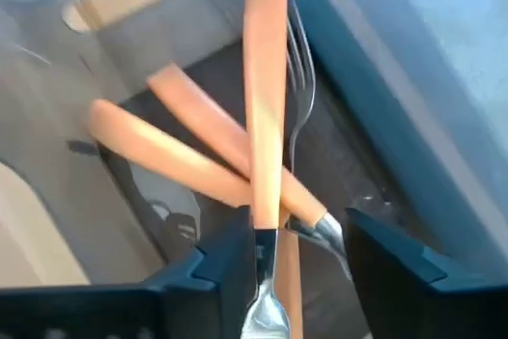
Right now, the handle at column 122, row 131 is 9 centimeters from the gripper tips.
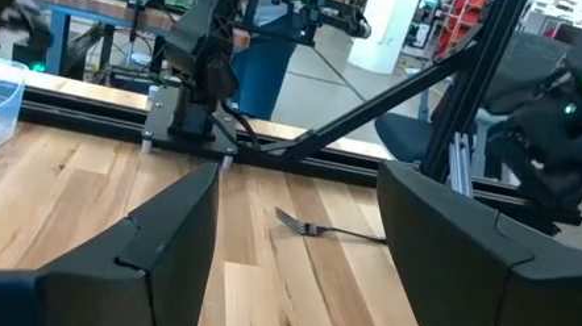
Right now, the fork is 39 centimeters from the gripper tips.
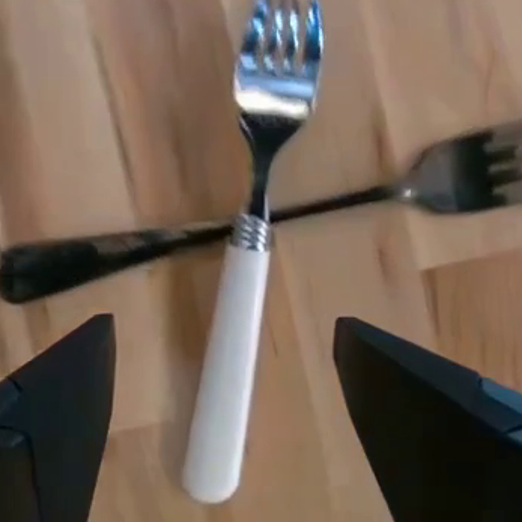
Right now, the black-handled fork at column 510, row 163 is 11 centimeters from the gripper tips.
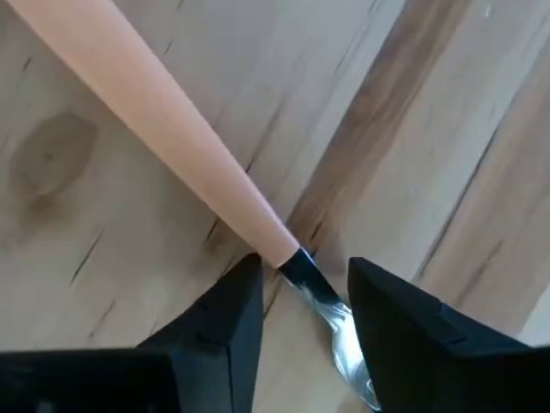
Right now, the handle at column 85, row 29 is 8 centimeters from the gripper tips.
